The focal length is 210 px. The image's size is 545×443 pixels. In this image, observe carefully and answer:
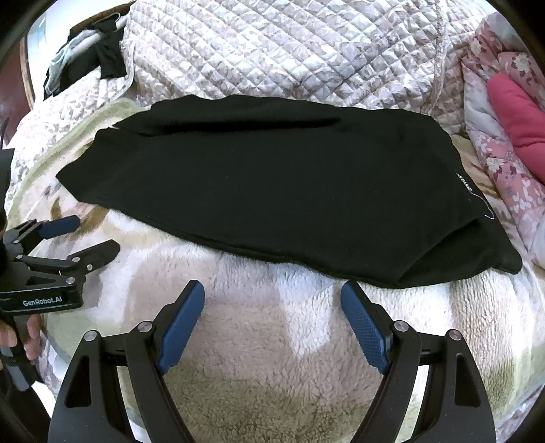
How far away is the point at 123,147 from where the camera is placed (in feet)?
0.876

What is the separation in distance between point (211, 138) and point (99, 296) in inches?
8.82

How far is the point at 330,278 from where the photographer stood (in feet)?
0.397

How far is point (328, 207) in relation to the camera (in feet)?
0.491

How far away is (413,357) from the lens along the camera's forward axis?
0.049 m

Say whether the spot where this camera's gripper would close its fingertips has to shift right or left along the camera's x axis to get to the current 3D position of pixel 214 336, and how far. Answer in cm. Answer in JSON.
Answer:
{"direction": "left", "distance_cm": 3.2}

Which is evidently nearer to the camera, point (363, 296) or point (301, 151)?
point (363, 296)

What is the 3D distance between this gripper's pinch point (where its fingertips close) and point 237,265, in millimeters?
26

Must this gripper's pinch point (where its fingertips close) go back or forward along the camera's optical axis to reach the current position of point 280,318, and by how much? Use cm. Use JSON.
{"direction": "back", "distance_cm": 2.1}

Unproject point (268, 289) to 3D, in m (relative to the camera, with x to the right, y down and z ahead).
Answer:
(-0.002, 0.036, 0.120)

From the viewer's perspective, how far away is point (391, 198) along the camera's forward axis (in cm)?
15.0

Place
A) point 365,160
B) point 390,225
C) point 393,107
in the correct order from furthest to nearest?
point 393,107 → point 365,160 → point 390,225

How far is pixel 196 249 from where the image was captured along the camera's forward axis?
13.9cm

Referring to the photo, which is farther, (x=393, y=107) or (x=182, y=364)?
(x=393, y=107)

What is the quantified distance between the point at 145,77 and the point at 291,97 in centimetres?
39.6

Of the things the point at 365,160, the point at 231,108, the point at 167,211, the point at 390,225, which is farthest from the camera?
the point at 231,108

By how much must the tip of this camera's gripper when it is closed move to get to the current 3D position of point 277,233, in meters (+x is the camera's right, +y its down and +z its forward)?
(0.003, -0.033, 0.007)

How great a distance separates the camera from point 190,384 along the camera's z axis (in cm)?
8.3

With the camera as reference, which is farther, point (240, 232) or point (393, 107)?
point (393, 107)

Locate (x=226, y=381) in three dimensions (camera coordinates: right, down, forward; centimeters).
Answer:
(-2.3, 7.9, 8.5)

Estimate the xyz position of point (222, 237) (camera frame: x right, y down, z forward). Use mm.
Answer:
(-33, 6, 138)

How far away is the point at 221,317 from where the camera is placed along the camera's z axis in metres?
0.109

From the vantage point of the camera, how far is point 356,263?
114 mm

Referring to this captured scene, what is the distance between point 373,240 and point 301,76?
36.9cm

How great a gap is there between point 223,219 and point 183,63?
1.564 ft

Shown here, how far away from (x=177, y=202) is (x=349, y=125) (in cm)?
21.5

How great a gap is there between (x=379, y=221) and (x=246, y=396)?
137 millimetres
